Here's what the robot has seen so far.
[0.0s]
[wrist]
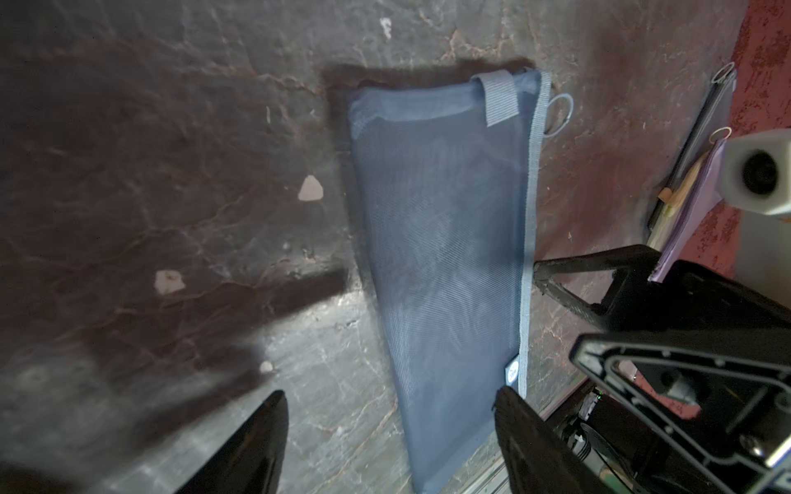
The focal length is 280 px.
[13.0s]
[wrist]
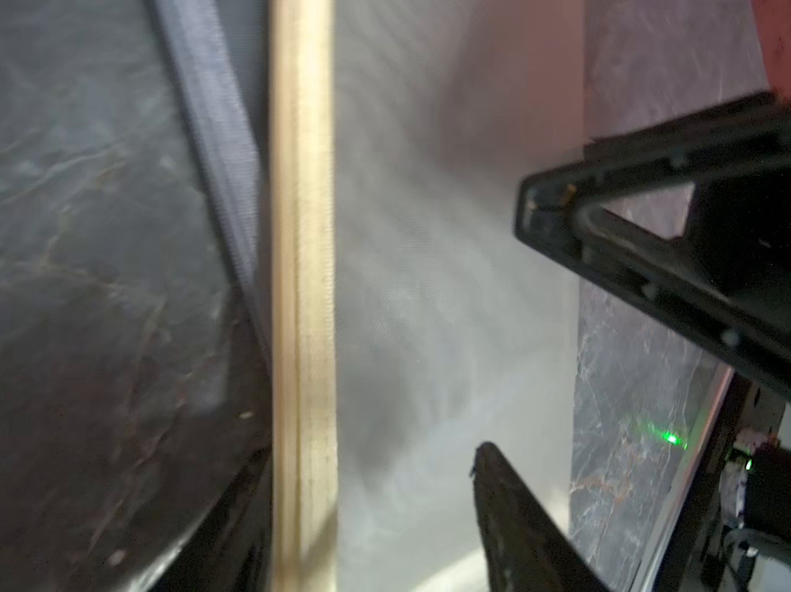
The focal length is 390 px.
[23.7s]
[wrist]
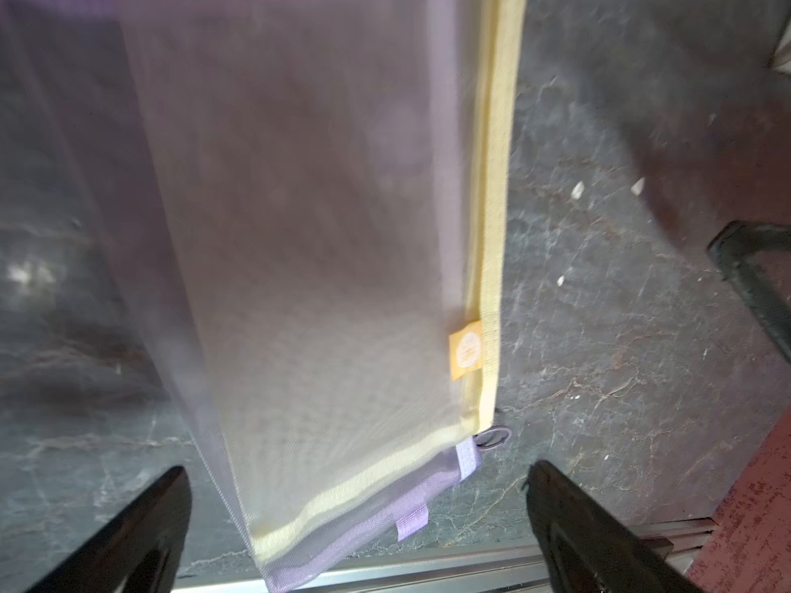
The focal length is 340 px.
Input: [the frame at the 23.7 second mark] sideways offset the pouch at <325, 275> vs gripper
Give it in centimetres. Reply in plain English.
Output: Around 1.3cm left.
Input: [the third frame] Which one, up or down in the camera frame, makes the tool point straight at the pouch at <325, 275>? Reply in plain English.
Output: The gripper should go up.
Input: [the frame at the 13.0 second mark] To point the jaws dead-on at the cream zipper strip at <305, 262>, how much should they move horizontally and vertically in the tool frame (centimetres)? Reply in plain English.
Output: About 1.7cm left and 4.2cm up.
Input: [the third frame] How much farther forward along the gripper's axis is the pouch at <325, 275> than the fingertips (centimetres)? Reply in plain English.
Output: The pouch at <325, 275> is 5.0cm ahead.
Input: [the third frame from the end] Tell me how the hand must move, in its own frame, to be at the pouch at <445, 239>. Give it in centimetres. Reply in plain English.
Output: It's 2.7cm right, 2.7cm up and 6.4cm forward.
